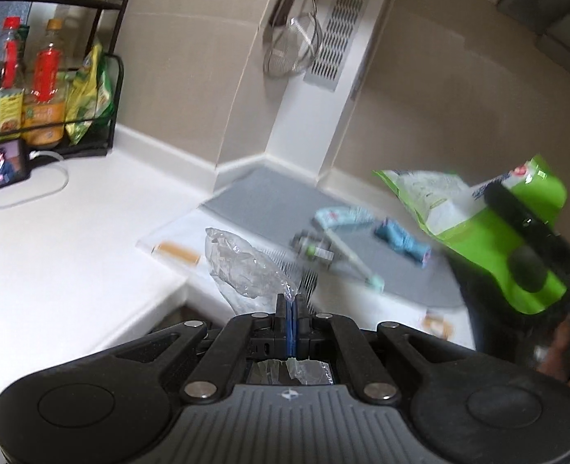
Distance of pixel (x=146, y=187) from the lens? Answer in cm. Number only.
53.1

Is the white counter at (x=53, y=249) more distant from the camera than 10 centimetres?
Yes

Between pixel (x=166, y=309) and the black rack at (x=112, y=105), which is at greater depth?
black rack at (x=112, y=105)

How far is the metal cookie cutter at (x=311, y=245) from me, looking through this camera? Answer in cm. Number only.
52.3

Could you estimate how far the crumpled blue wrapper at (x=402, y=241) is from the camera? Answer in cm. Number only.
62.3

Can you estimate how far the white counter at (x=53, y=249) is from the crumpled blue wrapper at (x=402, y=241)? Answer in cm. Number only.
62.7

